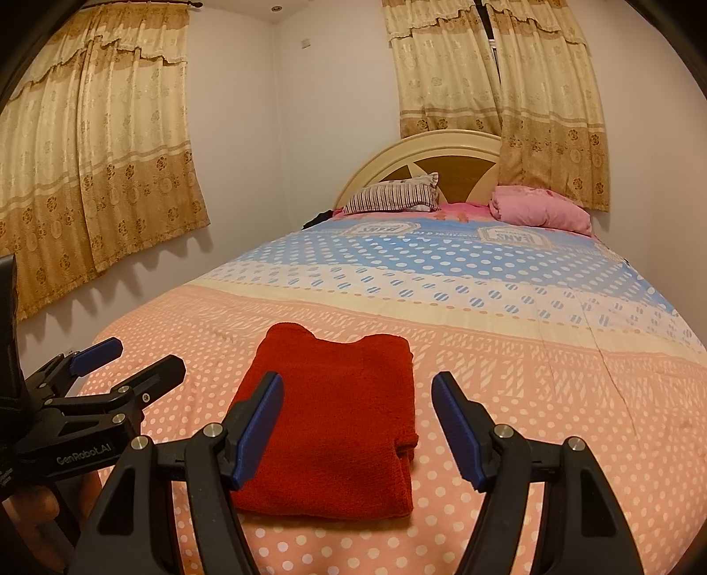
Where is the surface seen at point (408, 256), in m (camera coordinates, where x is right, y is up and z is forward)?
(0.156, 0.147, 0.797)

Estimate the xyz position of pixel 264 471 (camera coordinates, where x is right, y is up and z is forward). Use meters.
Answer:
(-0.074, -0.135, 0.183)

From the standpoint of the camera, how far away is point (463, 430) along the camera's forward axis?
75 mm

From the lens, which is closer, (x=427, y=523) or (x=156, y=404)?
(x=427, y=523)

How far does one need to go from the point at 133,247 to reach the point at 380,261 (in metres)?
1.418

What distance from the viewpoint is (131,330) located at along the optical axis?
0.542m

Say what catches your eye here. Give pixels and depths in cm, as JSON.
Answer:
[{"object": "folded red garment", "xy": [336, 425], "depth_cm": 21.4}]

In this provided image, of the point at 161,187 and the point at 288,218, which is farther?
the point at 288,218

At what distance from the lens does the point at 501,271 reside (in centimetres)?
63.5

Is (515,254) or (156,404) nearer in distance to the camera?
(156,404)

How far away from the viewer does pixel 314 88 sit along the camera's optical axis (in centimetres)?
175.3

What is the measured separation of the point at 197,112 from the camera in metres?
1.305

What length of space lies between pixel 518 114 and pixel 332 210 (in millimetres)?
1617

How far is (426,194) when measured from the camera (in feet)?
5.071

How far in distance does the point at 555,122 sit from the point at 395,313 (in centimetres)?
179.0

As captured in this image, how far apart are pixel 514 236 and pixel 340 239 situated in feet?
2.363

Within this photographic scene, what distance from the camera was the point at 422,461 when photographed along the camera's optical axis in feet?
0.735

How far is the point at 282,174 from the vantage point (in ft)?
7.144
